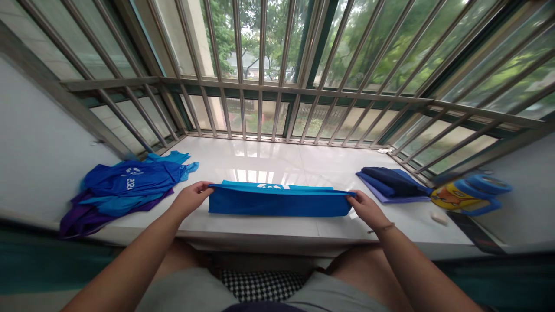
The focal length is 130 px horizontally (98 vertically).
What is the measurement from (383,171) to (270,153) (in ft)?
2.357

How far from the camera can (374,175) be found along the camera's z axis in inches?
25.30

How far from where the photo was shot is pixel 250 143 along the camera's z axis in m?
0.989

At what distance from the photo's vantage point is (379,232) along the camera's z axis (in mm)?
363

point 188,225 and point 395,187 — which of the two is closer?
point 188,225

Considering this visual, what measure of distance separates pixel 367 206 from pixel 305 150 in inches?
24.09

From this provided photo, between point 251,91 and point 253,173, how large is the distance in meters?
0.954

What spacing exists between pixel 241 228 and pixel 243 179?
108.3 cm

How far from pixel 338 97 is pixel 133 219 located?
1074 mm

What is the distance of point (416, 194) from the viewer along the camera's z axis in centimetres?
60.8

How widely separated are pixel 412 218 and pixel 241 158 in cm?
107.5

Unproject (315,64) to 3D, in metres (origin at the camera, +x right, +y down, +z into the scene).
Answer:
(0.198, -0.554, 0.642)

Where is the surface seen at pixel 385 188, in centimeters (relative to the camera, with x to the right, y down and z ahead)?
(49.1, 21.3, 59.1)

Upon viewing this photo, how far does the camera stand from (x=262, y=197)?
43.8 cm

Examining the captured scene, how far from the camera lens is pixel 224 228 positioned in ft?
1.440

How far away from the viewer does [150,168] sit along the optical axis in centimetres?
60.8

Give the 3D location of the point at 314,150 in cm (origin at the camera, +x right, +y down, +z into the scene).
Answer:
(29.7, -1.4, 97.7)

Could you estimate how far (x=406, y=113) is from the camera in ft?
2.700

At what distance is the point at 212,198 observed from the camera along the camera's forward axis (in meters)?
0.448
